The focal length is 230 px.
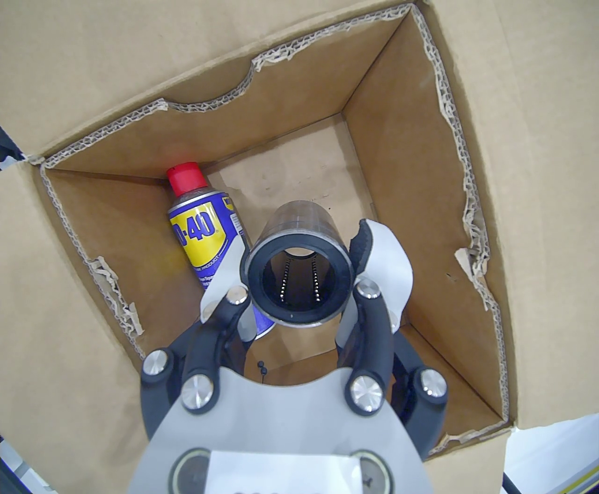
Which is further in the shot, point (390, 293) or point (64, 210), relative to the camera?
point (64, 210)

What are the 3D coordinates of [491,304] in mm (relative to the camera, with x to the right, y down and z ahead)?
(129, 40, 134)

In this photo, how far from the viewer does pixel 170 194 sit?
254mm

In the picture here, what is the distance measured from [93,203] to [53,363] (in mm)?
106

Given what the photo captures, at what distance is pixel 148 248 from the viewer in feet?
0.62

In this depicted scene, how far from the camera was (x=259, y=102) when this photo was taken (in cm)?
15.3

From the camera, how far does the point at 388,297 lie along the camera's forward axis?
0.278 ft

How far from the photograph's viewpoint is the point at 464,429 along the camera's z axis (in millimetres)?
168

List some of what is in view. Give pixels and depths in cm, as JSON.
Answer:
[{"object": "hollow metal cylinder", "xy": [300, 220], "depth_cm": 10.9}]

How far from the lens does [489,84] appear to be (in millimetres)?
99

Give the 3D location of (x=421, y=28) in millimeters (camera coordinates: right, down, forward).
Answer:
(67, -108, 102)

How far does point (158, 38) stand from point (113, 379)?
0.20m

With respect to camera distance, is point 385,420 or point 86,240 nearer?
point 385,420

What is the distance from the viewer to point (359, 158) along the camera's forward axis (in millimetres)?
261

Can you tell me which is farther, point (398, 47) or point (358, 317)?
point (398, 47)

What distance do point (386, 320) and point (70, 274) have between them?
169mm

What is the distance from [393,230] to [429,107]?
0.15m

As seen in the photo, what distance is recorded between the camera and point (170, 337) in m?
0.18
